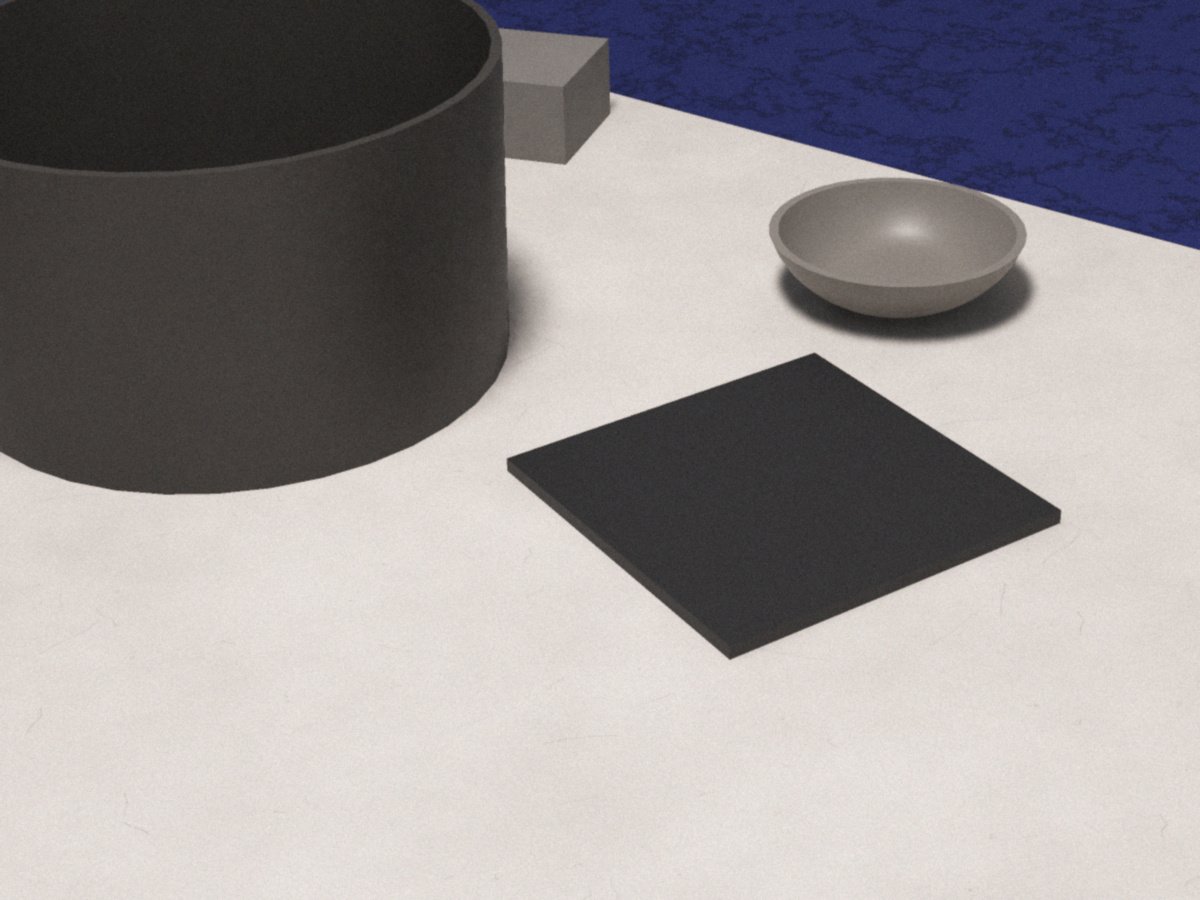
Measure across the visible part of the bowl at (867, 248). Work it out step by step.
Actual span: about 7.5 cm
Endpoints: (775, 248), (1022, 248)
Apparent span = 1022 - 775 = 247 px
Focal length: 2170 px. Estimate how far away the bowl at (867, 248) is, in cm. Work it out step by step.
Distance from the camera = focal length * actual span / apparent span = 2170 * 7.5 / 247 = 65.9 cm
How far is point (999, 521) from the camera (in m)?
0.56
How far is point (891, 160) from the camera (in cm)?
288.7
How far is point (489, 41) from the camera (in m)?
0.62
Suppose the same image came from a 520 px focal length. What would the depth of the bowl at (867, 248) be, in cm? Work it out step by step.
Distance from the camera = focal length * actual span / apparent span = 520 * 7.5 / 247 = 15.8 cm
